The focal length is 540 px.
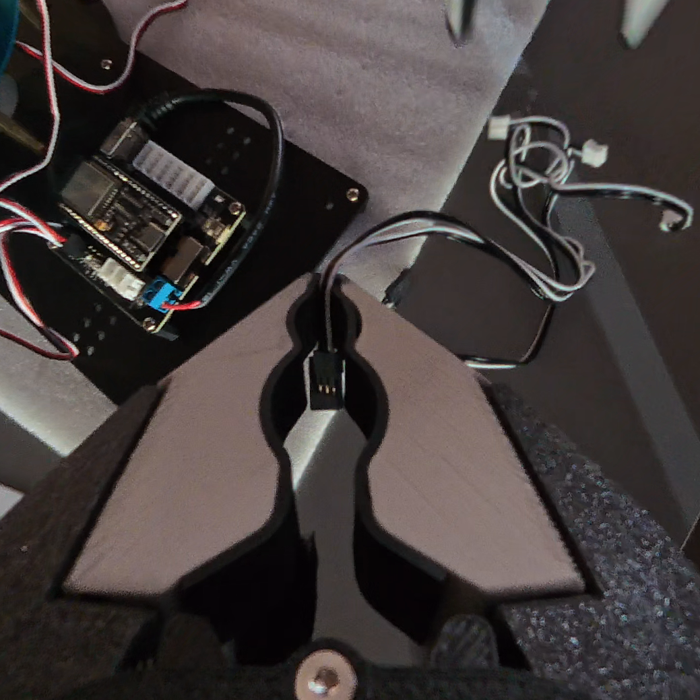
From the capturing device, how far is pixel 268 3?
248mm

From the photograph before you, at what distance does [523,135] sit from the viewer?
0.693ft

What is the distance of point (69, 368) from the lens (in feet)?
0.784

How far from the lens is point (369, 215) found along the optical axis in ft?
0.714

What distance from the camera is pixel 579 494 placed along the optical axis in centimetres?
7.7

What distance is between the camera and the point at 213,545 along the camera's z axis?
0.069m

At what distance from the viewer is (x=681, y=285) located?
0.192 m

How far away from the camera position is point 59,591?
0.063 m

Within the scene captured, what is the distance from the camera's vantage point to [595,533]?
72 millimetres
